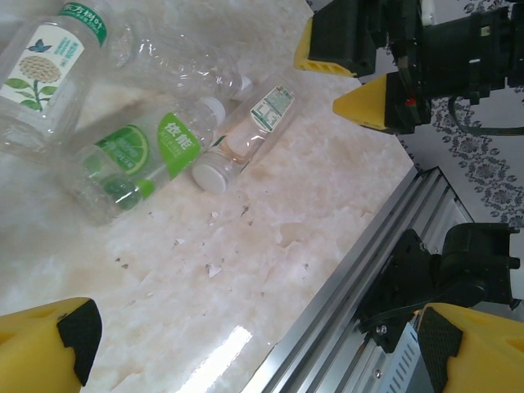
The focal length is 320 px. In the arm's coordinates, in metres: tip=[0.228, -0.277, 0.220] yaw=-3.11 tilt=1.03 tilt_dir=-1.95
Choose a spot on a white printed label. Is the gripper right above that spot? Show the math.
White printed label: at (271, 108)
Where the gripper would land: (110, 337)
Offset right in the image ≈ 0.105 m
Offset up in the image ≈ 0.230 m
Image right, in the arm's axes = (cos(yaw), sin(yaw)) = (cos(-3.11), sin(-3.11)) = (-1.000, -0.032)
Image up, in the arm's axes = (-sin(yaw), cos(yaw)) = (0.032, -1.000)
Move = offset right · image right + offset up · image up = 0.105 · (-1.000, -0.032) + 0.230 · (0.032, -1.000) = (-0.098, -0.233) m
New position = tip + move = (0.228, -0.277) + (-0.098, -0.233) = (0.130, -0.510) m
Distance to move = √((-0.098)² + (-0.233)²) = 0.253 m
Lined up (within 0.02 m)? 0.253 ≥ 0.02, so no
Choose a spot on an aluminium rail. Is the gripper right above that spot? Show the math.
Aluminium rail: at (352, 286)
Where the gripper would land: (110, 337)
Offset right in the image ≈ 0.278 m
Offset up in the image ≈ 0.069 m
Image right, in the arm's axes = (cos(yaw), sin(yaw)) = (cos(-3.11), sin(-3.11)) = (-1.000, -0.032)
Image up, in the arm's axes = (-sin(yaw), cos(yaw)) = (0.032, -1.000)
Move = offset right · image right + offset up · image up = 0.278 · (-1.000, -0.032) + 0.069 · (0.032, -1.000) = (-0.276, -0.078) m
New position = tip + move = (0.228, -0.277) + (-0.276, -0.078) = (-0.048, -0.355) m
Distance to move = √((-0.276)² + (-0.078)²) = 0.287 m
Lined up (within 0.02 m)? 0.287 ≥ 0.02, so no
